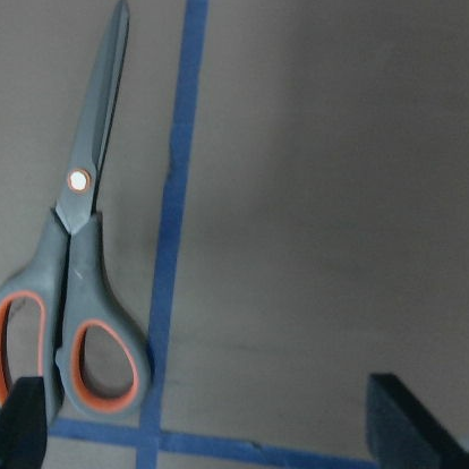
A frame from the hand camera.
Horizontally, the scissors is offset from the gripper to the left.
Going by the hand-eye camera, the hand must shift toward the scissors up.
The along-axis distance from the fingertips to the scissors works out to 3.4 inches.
